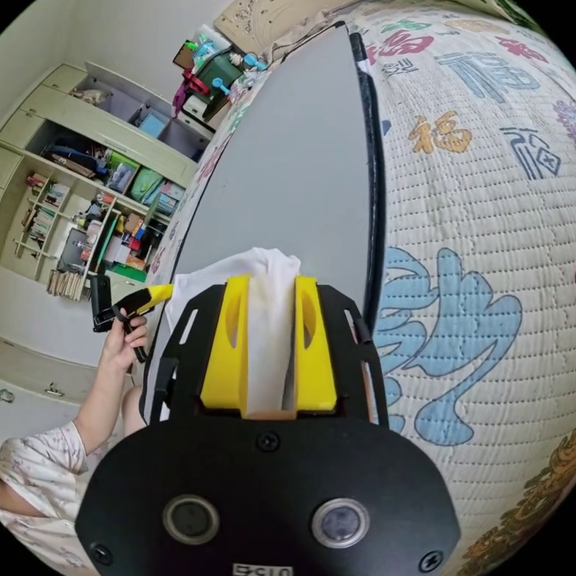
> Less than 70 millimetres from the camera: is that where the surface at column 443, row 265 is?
nope
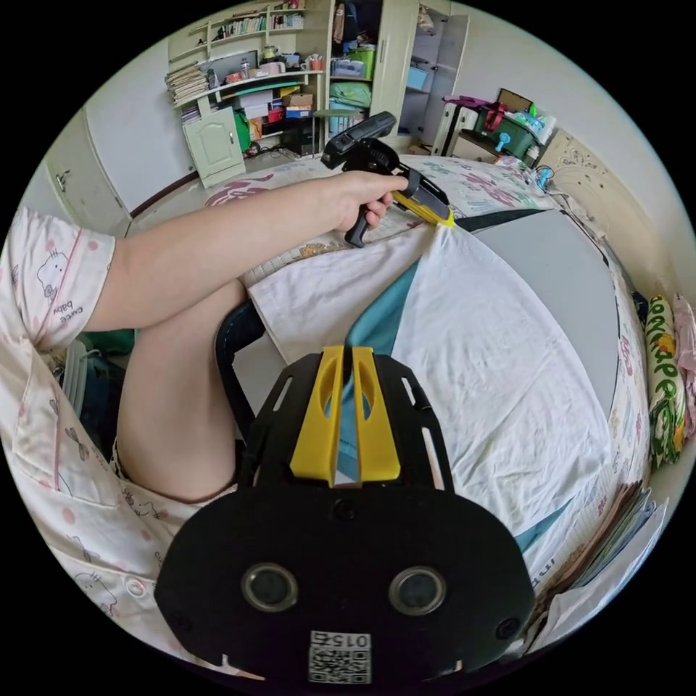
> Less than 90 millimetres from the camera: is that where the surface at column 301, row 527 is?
yep
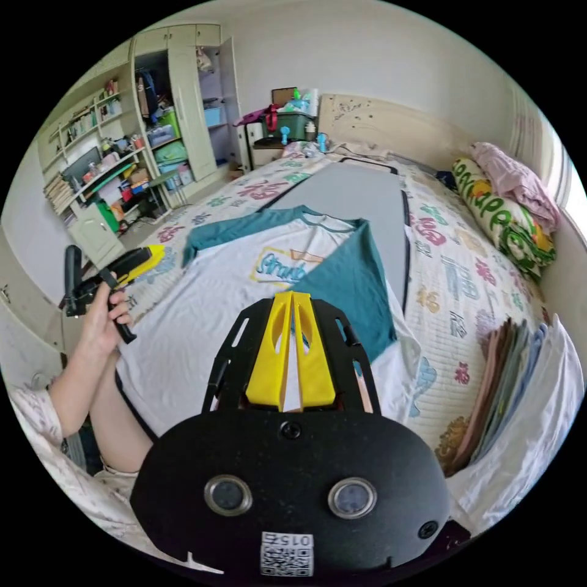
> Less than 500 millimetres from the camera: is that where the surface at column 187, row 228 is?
nope
